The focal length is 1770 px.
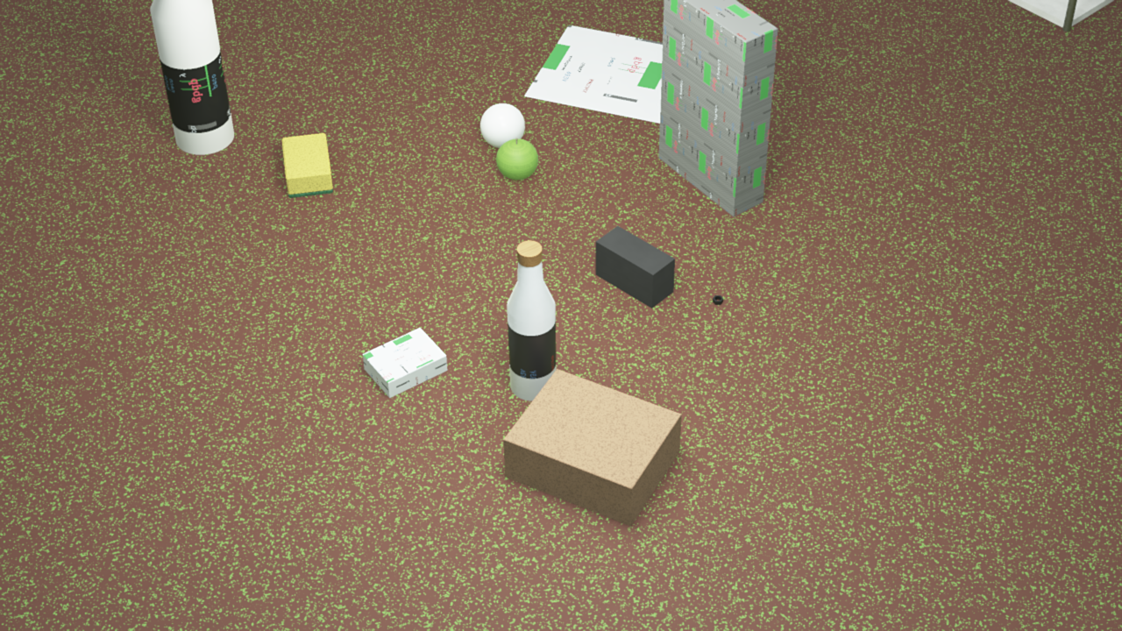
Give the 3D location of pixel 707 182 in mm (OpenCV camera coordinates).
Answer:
(212, -192, 2552)

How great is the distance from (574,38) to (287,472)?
3.324ft

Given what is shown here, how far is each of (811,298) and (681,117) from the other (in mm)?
338

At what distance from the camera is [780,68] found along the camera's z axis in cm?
280.5

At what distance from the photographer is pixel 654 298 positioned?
2.38 metres

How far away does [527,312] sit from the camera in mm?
2167

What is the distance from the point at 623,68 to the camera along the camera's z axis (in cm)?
280.9

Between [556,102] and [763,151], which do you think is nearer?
[763,151]

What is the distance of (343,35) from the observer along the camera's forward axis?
2888 millimetres

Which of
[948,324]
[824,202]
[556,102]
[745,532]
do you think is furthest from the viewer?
[556,102]

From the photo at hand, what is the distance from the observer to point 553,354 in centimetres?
223.2

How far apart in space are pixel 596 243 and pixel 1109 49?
39.10 inches

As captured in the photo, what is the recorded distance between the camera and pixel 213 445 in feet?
7.26

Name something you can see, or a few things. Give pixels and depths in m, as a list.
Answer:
- sponge [307, 166]: 2.570 m
- block [635, 266]: 2.370 m

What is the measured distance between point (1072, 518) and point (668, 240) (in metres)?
0.69

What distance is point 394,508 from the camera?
2.13 metres

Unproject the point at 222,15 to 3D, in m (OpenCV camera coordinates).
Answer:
(-0.563, -0.499, 2.935)

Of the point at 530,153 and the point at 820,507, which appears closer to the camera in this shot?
the point at 820,507
